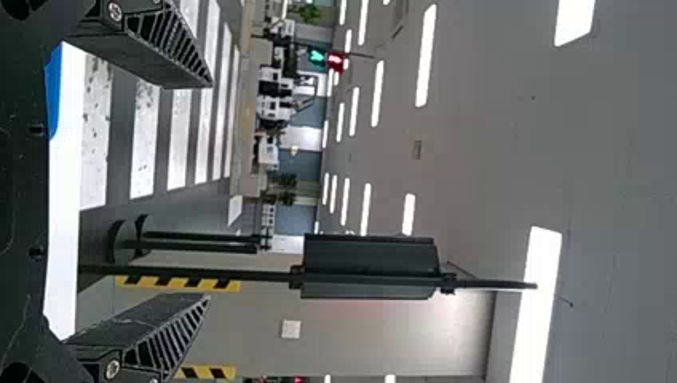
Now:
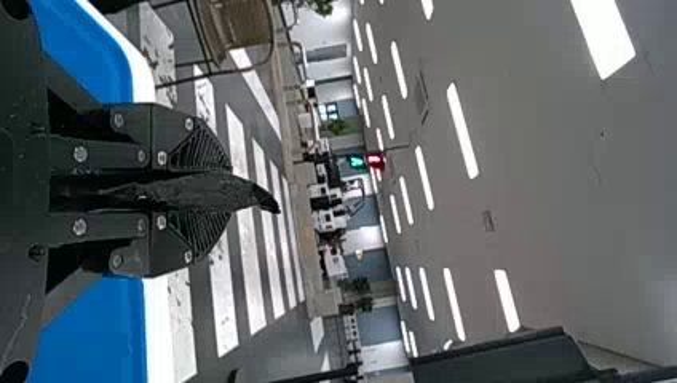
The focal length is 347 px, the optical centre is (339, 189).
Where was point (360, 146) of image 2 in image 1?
[326, 42]
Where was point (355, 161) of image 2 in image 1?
[315, 56]
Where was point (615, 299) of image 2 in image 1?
[485, 235]
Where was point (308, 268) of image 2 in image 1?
[240, 148]
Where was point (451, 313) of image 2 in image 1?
[359, 224]
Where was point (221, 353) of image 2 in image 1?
[133, 195]
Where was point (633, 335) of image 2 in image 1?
[485, 264]
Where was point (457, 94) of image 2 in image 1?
[434, 17]
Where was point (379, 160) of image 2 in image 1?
[339, 62]
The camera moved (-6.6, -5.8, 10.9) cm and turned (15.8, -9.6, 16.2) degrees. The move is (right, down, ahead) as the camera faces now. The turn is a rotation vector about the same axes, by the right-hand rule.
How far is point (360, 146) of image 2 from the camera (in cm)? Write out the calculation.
Match in image 1: (326, 42)
Lens distortion: small
With the camera's turn undone = (326, 42) rotated by (-15.8, 9.6, -16.2) degrees = (358, 145)
Shift in x = 358 - 360 = -2 px, too small to triangulate
Depth ≈ 982.4 cm
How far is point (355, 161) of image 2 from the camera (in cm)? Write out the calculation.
Match in image 1: (315, 56)
Lens distortion: small
With the camera's turn undone = (315, 56) rotated by (-15.8, 9.6, -16.2) degrees = (352, 160)
Shift in x = 352 - 355 = -3 px, too small to triangulate
Depth ≈ 735.9 cm
